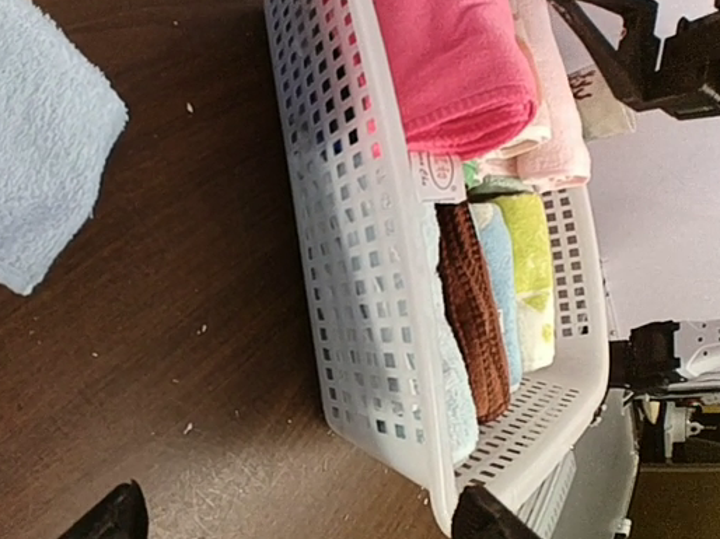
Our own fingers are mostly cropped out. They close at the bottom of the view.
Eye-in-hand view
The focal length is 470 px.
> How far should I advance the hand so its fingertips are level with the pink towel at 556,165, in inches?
The pink towel at 556,165 lies ahead of the gripper tips, along the gripper axis, by 8.8 in.
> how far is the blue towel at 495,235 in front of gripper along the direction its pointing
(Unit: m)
The forward offset of the blue towel at 495,235 from the gripper's fingertips along the approach axis is 0.214 m.
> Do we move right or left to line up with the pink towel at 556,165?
The pink towel at 556,165 lies to the gripper's right.
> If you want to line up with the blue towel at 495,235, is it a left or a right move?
Measured against the claw, the blue towel at 495,235 lies right.
